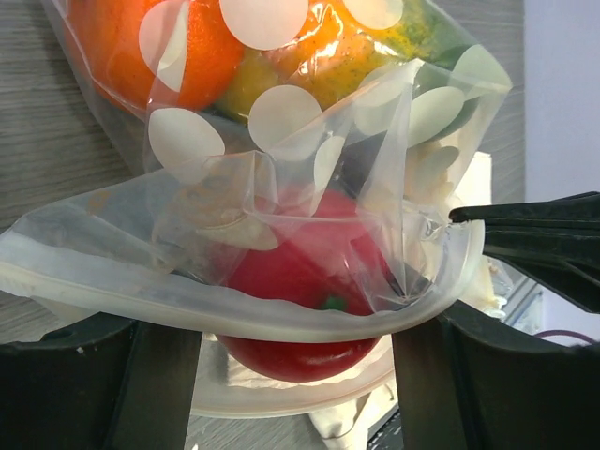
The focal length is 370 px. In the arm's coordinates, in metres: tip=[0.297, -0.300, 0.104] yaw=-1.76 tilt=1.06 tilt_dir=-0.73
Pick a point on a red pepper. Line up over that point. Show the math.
Red pepper: pixel (315, 271)
Spot straight below the gripper: (194, 250)
Gap right in the image ≈ -0.029 m (as if seen from straight overhead; perspective puts the point's pixel right of the landing spot)
Gap up in the image ≈ 0.006 m (as if seen from straight overhead; perspective puts the point's pixel below the landing spot)
Image right, in the arm's axes = (cos(yaw), sin(yaw)) = (cos(-1.76), sin(-1.76)) = (-0.188, -0.982)
Image up, in the arm's axes = (-sin(yaw), cos(yaw)) = (0.982, -0.188)
Move = gap right × image right + gap up × image up = -0.029 × (-0.188, -0.982) + 0.006 × (0.982, -0.188) = (0.011, 0.027) m
New position = tip + move = (0.297, -0.300) + (0.011, 0.027) = (0.308, -0.273) m
Length of the move = √(0.011² + 0.027²) = 0.029 m
Lined up before the move (within 0.02 m)? 0.029 ≥ 0.02, so no
